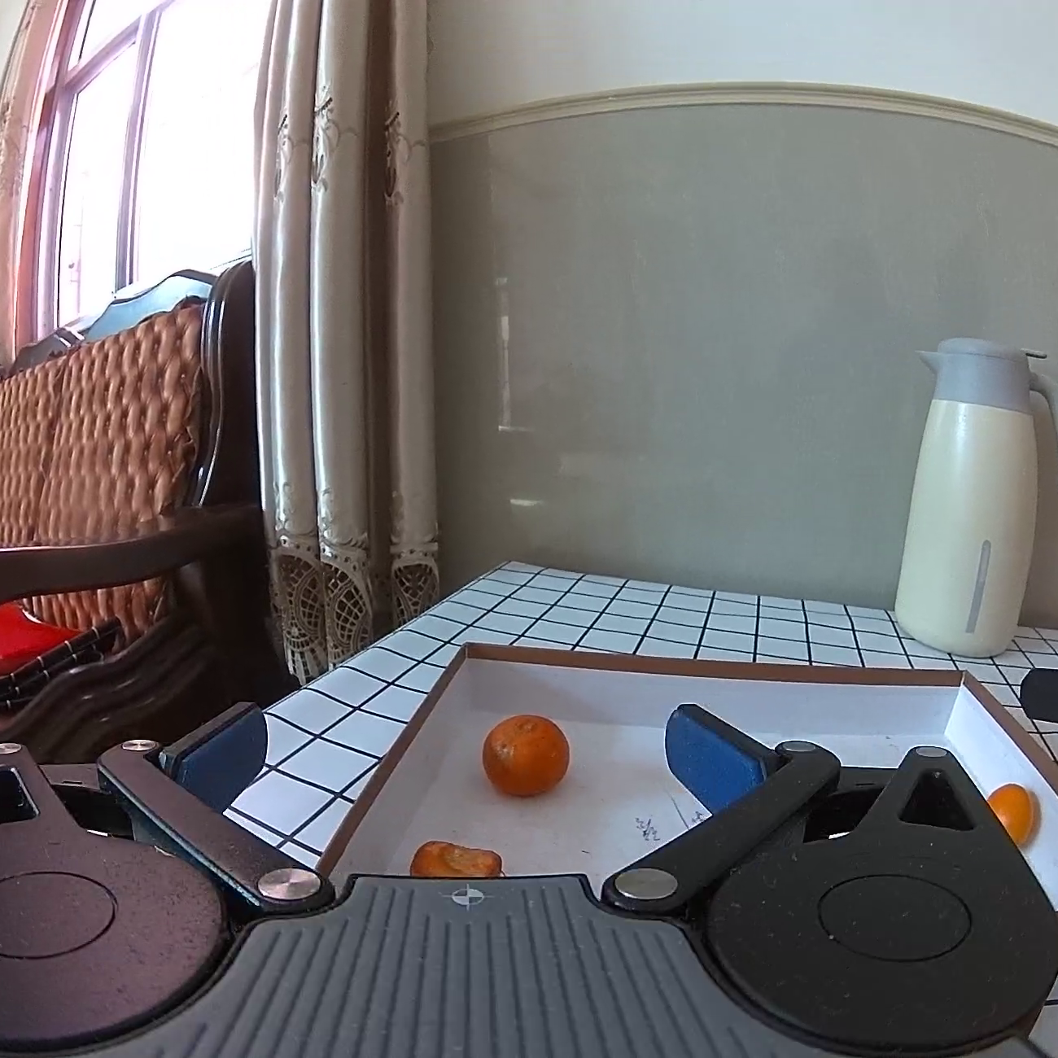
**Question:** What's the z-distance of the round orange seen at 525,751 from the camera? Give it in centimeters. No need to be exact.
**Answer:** 28 centimeters

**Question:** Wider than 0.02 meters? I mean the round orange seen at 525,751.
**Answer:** yes

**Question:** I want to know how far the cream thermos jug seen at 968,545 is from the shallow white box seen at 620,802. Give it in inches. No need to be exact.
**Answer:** 15 inches

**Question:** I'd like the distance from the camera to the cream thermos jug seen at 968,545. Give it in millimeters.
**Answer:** 376 millimeters

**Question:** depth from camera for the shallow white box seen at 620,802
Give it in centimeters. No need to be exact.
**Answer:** 28 centimeters

